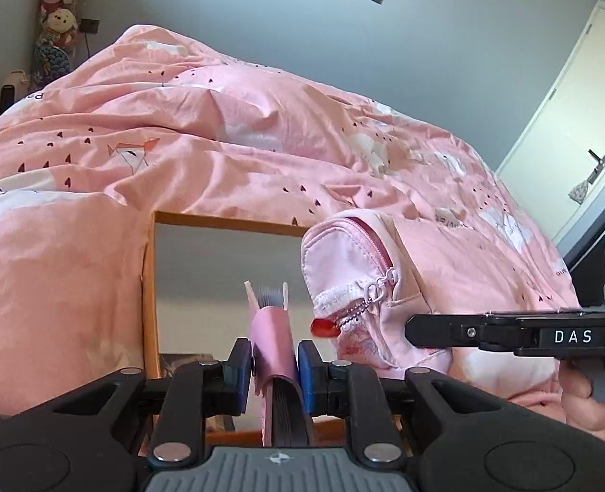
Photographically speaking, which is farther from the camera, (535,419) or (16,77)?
(16,77)

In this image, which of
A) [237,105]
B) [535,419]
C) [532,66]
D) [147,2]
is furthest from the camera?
[532,66]

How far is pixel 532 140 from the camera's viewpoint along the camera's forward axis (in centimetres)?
218.7

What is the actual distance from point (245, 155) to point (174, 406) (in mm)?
663

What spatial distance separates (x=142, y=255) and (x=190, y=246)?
0.078m

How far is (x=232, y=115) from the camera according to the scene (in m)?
0.696

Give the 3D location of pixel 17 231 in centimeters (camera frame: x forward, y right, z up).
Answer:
(23.8, -24.6, 1.6)

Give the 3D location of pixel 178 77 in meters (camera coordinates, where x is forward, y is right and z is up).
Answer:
(0.816, -0.313, 0.442)

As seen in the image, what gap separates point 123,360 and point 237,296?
17.5 centimetres

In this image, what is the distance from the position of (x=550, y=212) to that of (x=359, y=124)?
6.123ft

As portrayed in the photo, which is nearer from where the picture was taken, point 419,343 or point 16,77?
point 419,343

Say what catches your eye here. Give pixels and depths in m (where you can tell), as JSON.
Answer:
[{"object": "pouch", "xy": [354, 268]}, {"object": "door", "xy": [580, 109]}, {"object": "red charm", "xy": [324, 326]}, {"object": "rumpled pink duvet", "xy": [133, 133], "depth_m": 0.548}, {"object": "open cardboard box", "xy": [224, 222], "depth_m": 0.363}, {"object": "pink hairbrush", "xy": [275, 333], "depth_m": 0.147}]

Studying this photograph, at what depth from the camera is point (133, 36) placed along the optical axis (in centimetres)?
85.5

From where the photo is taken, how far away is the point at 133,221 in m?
0.430

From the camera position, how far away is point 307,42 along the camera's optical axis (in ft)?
5.968

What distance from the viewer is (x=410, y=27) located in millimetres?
1783

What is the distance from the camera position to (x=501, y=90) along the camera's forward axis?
205.8 centimetres

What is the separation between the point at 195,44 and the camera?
105.4 centimetres
